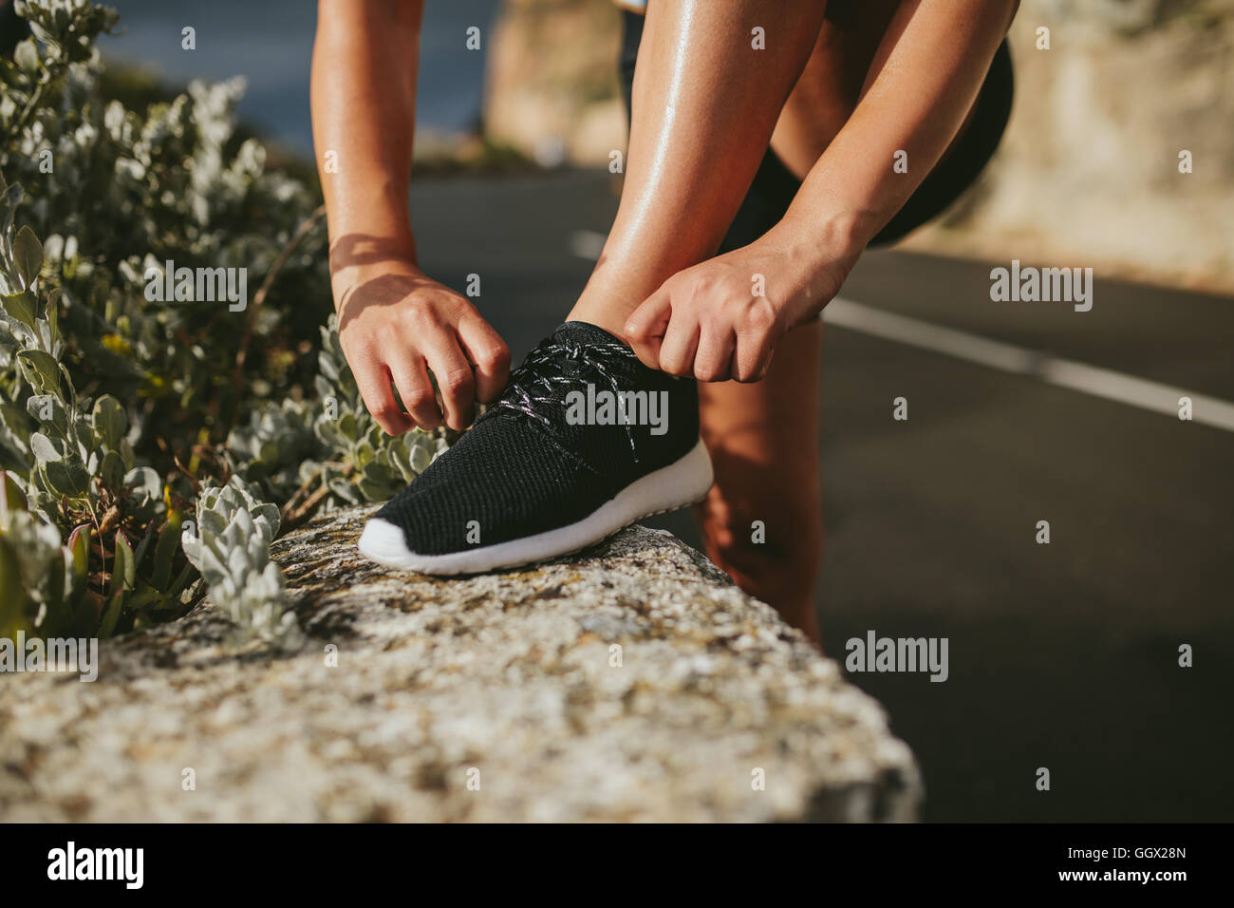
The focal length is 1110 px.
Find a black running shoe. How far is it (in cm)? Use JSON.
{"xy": [551, 463], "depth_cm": 70.7}
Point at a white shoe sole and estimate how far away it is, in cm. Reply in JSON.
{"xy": [556, 540], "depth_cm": 69.6}
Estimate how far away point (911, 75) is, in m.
0.699
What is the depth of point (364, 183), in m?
0.845
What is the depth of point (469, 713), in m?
0.554
